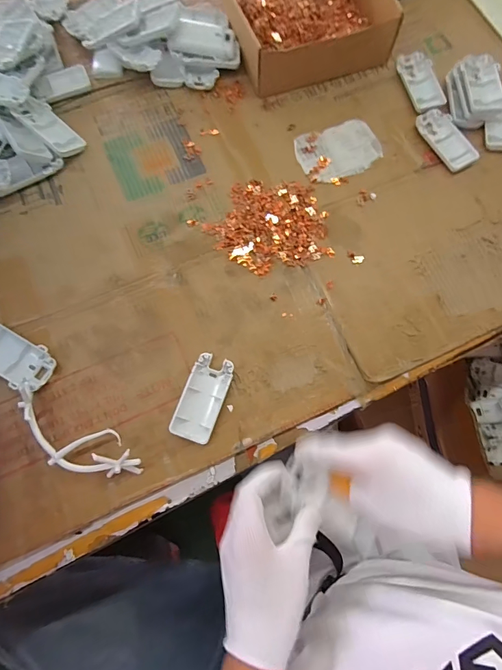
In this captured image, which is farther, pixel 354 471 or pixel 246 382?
pixel 246 382

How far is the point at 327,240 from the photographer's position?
0.480 metres

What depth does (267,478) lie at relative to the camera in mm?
352

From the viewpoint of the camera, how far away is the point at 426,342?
455 millimetres

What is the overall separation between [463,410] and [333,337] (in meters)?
0.311

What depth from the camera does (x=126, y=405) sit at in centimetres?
43.6

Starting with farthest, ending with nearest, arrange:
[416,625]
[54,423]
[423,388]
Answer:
[423,388]
[54,423]
[416,625]

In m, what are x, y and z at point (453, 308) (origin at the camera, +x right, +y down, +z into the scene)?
(0.252, -0.033, 0.465)

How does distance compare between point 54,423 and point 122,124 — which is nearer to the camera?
point 54,423

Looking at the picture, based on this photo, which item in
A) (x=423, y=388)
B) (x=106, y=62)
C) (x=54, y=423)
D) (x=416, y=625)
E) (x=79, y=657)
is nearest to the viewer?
(x=416, y=625)

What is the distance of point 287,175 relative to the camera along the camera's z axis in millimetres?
504

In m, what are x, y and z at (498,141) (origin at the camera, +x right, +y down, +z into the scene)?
(0.342, -0.267, 0.511)

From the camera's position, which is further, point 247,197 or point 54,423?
point 247,197

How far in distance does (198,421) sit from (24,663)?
417 mm

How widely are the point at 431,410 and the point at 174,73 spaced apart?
0.710 metres

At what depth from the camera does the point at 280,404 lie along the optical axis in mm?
437

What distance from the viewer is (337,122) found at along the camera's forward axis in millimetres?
532

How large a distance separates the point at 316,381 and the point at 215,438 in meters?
0.132

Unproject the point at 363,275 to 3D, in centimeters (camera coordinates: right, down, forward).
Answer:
(14.1, -7.4, 47.0)

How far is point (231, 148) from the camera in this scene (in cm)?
51.3

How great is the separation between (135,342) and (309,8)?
51.8cm

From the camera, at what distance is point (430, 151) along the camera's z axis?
0.511m

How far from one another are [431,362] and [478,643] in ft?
0.922
